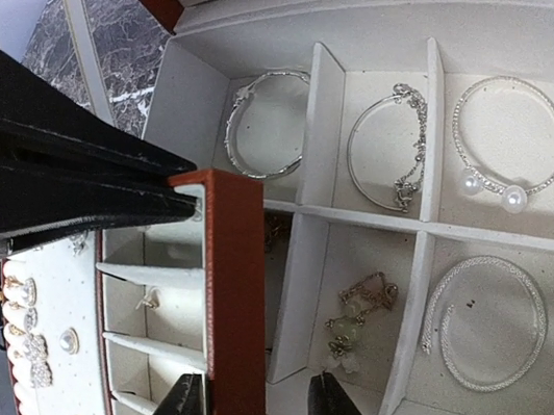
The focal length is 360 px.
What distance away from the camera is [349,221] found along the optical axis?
0.474 feet

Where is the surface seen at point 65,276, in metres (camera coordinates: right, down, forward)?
(-0.092, 0.030, 0.134)

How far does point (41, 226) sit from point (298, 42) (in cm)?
14.1

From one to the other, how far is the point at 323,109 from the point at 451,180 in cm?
6.9

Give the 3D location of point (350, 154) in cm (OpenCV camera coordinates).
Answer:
(3.7, -2.7, 17.7)

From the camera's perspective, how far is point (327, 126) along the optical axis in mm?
168

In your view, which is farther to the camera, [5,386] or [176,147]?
[5,386]

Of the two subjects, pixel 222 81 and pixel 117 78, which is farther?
pixel 117 78

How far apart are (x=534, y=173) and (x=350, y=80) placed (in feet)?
0.347

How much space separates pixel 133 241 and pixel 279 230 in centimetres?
8.4

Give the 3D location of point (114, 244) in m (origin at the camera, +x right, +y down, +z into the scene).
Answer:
(-0.061, 0.014, 0.123)

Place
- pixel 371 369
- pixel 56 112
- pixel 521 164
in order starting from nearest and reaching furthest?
pixel 56 112 < pixel 521 164 < pixel 371 369

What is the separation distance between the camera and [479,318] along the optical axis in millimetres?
137

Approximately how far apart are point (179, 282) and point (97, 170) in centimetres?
4.2

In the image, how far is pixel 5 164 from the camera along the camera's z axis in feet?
0.211

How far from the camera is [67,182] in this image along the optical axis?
7.6 cm

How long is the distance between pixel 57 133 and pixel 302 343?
0.142 meters

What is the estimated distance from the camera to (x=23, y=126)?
6.7 cm

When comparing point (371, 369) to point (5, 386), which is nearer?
point (371, 369)

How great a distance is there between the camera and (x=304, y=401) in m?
0.135

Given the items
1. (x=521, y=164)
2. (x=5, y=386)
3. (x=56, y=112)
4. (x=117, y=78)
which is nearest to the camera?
(x=56, y=112)

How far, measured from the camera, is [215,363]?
8.6 cm

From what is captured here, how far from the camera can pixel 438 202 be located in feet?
0.460
